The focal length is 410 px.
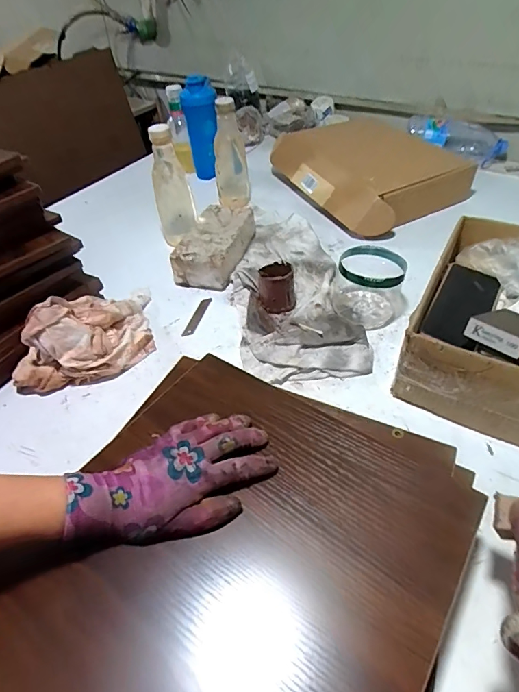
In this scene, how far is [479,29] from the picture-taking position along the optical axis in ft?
3.295

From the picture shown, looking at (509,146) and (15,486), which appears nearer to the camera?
(15,486)

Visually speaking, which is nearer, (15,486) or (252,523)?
(15,486)

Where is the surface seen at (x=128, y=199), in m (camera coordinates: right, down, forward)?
(-0.436, -0.488, 1.379)

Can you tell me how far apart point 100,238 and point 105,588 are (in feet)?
4.374

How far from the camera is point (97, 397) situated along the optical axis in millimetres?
614

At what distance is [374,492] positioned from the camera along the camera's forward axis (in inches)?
15.63

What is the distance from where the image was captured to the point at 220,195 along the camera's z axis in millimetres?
1027

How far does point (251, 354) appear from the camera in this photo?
0.650 metres

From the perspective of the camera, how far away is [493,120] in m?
1.064

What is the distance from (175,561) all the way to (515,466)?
1.362ft

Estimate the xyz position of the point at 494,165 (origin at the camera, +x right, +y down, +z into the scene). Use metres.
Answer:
(0.627, -0.481, 1.107)

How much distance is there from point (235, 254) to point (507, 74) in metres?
0.826

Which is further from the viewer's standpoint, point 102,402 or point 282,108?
point 282,108

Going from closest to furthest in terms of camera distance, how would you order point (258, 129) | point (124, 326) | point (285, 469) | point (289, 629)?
point (289, 629) < point (285, 469) < point (124, 326) < point (258, 129)

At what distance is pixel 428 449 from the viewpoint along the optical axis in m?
0.441

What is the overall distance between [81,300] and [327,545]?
0.561m

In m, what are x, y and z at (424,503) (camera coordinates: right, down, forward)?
(0.156, 0.148, 0.390)

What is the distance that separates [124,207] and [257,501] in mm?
1266

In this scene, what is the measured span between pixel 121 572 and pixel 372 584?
21.2 centimetres

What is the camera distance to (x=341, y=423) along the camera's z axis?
46.1 centimetres

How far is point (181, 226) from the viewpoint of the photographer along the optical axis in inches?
34.30

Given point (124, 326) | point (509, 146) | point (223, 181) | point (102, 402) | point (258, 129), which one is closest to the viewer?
point (102, 402)
